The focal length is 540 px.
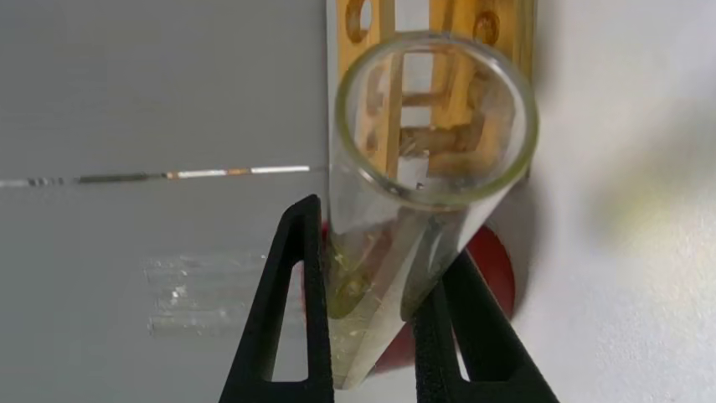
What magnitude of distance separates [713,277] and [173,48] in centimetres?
35.5

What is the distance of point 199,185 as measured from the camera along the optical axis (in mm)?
413

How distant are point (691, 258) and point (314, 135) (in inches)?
12.00

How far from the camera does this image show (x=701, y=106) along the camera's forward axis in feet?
0.677

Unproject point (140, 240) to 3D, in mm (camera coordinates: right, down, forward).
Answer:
(-165, 30, 396)

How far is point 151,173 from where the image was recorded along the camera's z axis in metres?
0.395

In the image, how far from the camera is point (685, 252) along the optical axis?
0.213 m

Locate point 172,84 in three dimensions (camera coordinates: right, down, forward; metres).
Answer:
(-0.138, -0.087, 0.396)

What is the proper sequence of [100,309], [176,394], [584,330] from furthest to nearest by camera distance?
[176,394], [100,309], [584,330]

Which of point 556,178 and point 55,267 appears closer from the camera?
point 556,178

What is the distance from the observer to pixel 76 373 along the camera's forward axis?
1.259 ft

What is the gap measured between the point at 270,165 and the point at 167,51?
0.381 feet

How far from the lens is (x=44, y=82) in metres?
0.355

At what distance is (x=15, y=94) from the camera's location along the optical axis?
0.348 m

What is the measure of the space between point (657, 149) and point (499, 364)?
0.169m

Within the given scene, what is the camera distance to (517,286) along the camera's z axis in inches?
11.30

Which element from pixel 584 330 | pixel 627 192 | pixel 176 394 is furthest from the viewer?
pixel 176 394

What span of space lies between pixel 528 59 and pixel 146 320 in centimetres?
32.2

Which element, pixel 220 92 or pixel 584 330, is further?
pixel 220 92

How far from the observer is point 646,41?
222 mm

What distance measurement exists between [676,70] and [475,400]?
0.186 meters

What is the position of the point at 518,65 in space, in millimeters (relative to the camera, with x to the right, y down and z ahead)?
(75, -64, 266)

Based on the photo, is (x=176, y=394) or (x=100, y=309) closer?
(x=100, y=309)
